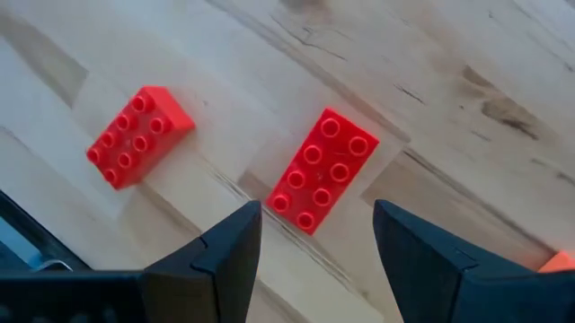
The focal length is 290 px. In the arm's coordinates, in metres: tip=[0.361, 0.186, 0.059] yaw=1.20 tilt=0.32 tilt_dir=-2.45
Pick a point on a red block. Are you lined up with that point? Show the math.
Red block: pixel (150, 125)
Going straight down, the gripper lands at: (336, 182)
Gap right in the image ≈ -0.106 m
Gap up in the image ≈ 0.027 m
Image right, in the arm's axes = (cos(yaw), sin(yaw)) = (cos(1.20), sin(1.20)) = (0.362, 0.932)
Image up, in the arm's axes = (-sin(yaw), cos(yaw)) = (-0.932, 0.362)
Move = gap right * image right + gap up * image up = -0.106 * (0.362, 0.932) + 0.027 * (-0.932, 0.362) = (-0.064, -0.089) m
New position = tip + move = (0.361, 0.186) + (-0.064, -0.089) = (0.297, 0.097) m
Distance to move = sqrt((-0.064)^2 + (-0.089)^2) = 0.110 m
Lined up (within 0.02 m)? 0.110 >= 0.02, so no
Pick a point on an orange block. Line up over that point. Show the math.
Orange block: pixel (561, 263)
Going straight down, the gripper lands at: (336, 182)
Gap right in the image ≈ 0.115 m
Gap up in the image ≈ -0.042 m
Image right, in the arm's axes = (cos(yaw), sin(yaw)) = (cos(1.20), sin(1.20)) = (0.362, 0.932)
Image up, in the arm's axes = (-sin(yaw), cos(yaw)) = (-0.932, 0.362)
Move = gap right * image right + gap up * image up = 0.115 * (0.362, 0.932) + (-0.042) * (-0.932, 0.362) = (0.081, 0.092) m
New position = tip + move = (0.361, 0.186) + (0.081, 0.092) = (0.442, 0.278) m
Distance to move = sqrt(0.081^2 + 0.092^2) = 0.123 m
Lined up to begin with (within 0.02 m)? 0.123 >= 0.02, so no
